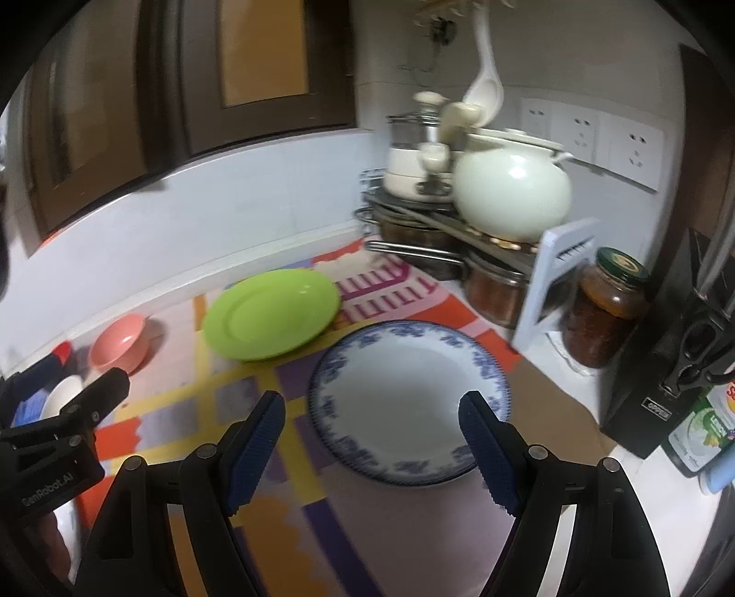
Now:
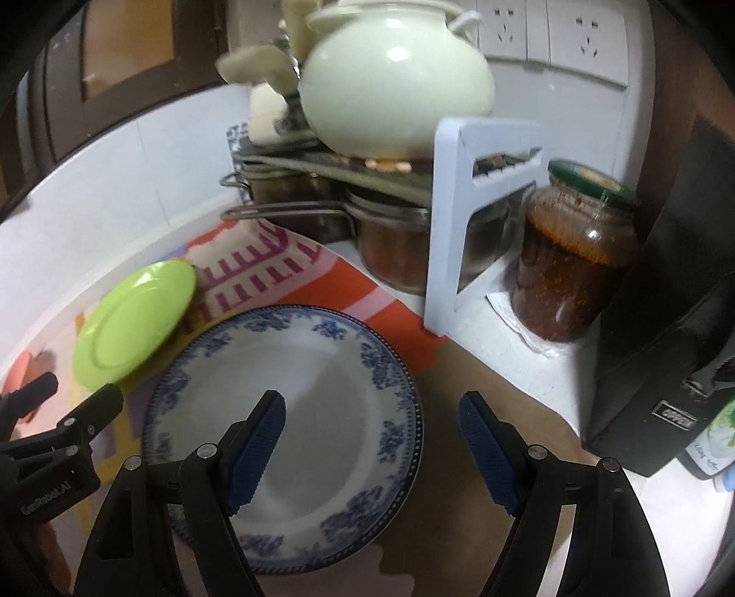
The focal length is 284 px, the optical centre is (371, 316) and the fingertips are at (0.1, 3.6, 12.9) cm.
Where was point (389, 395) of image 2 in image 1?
[490, 383]
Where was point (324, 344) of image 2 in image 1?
[447, 349]
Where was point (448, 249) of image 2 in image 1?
[535, 303]
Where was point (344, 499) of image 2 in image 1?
[448, 448]
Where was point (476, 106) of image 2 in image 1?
[561, 213]
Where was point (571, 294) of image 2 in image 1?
[600, 335]
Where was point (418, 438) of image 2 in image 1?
[508, 407]
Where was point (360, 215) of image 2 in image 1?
[475, 268]
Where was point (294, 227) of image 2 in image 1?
[415, 263]
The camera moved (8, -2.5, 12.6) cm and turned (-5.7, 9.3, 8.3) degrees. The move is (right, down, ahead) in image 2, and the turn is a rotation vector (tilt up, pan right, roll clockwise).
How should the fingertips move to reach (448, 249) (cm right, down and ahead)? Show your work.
Match in image 1: (535, 303)
Lens distortion: too large to triangulate
Depth: about 15.9 cm
Right of the camera: about 4.5 cm
Down from the camera: about -3.9 cm
Offset = (right, down, depth) - fingertips = (4.5, -3.9, 15.9) - (0.1, 3.6, 12.9) = (4.4, -7.5, 3.0) cm
Would the fingertips close on that exact spot? no
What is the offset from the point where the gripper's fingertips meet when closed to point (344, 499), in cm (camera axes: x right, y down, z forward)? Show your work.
Match in image 1: (448, 448)
Lens distortion: too large to triangulate
Depth: about 14.2 cm
Right of the camera: about -1.6 cm
Down from the camera: about 10.9 cm
Offset = (right, down, depth) - fingertips = (-1.6, 10.9, 14.2) - (0.1, 3.6, 12.9) = (-1.7, 7.3, 1.3) cm
Would the fingertips close on that exact spot? no
